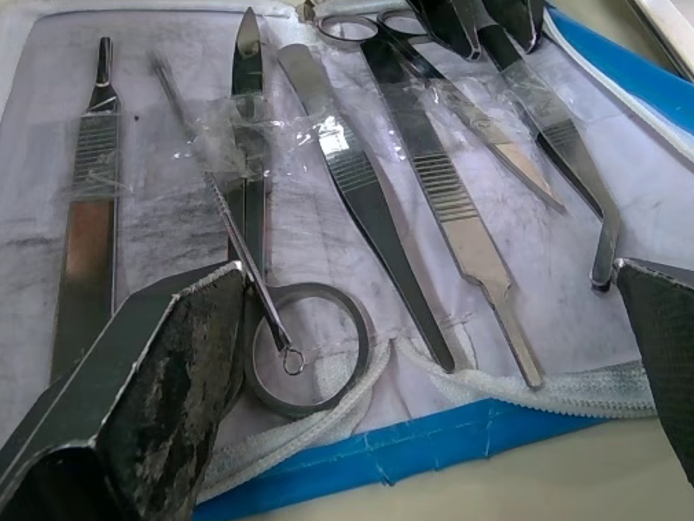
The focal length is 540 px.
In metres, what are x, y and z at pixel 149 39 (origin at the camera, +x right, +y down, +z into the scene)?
(-0.062, -0.070, 0.168)

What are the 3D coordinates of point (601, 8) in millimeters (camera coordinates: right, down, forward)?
(90, -90, 181)

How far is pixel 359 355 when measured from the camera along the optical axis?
0.099 m

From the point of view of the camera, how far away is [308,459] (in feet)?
0.296

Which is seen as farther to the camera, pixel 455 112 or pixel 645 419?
pixel 455 112

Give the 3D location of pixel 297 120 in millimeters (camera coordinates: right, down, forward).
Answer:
(-13, -36, 138)

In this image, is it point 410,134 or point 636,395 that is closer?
point 636,395

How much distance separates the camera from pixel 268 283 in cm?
10.8

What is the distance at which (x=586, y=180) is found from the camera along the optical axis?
0.397 ft

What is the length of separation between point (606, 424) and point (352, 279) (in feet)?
0.178

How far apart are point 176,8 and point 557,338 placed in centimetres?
15.8

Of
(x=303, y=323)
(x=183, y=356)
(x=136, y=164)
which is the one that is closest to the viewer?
(x=183, y=356)

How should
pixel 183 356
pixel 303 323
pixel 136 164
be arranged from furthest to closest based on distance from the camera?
pixel 136 164 > pixel 303 323 > pixel 183 356

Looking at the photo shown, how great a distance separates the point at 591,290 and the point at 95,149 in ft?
0.387

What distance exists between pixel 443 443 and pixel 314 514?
2.4cm

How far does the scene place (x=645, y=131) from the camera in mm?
130

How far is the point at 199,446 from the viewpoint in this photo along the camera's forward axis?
76 mm

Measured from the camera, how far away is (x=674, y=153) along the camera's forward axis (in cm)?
12.3

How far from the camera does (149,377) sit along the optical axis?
0.211 feet

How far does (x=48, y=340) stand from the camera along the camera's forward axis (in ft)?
0.325

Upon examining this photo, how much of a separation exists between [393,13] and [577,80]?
64 millimetres

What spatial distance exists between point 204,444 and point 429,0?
140mm

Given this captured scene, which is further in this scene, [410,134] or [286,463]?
[410,134]
